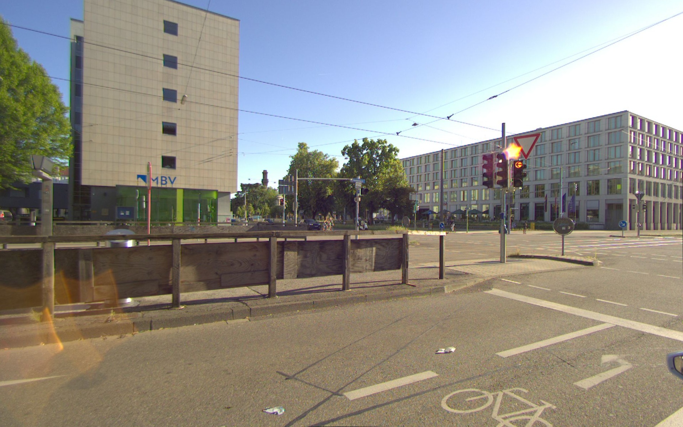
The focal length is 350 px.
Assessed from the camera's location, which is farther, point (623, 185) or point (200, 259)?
point (623, 185)

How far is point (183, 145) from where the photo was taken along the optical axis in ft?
120

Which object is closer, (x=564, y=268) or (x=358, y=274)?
(x=358, y=274)

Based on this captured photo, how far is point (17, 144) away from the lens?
25.3 m

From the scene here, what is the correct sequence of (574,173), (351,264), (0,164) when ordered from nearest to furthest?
1. (351,264)
2. (0,164)
3. (574,173)

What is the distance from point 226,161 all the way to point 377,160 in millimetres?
34604

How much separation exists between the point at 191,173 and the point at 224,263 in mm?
34804

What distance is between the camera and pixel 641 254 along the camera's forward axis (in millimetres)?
14210

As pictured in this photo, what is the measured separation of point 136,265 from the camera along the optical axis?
15.9ft

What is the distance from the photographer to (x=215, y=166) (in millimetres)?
38029

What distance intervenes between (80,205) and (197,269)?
48.9 m

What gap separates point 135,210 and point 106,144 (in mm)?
7818

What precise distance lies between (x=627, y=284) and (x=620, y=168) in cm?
7976

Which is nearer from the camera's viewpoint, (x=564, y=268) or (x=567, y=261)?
(x=564, y=268)

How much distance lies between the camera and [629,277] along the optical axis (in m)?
8.97

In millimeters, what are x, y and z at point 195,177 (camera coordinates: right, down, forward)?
(-15673, -3952, 37051)

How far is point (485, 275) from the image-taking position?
8683 millimetres

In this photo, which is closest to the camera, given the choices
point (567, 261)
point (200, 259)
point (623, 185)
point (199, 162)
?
point (200, 259)

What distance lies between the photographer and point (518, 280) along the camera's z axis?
8163mm

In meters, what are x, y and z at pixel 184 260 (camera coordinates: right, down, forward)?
(-2.34, 0.62, 5.15)

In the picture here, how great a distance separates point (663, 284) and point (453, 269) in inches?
182

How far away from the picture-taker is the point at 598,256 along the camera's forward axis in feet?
43.5

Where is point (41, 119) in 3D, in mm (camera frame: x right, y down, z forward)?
(-24040, -7357, 27787)
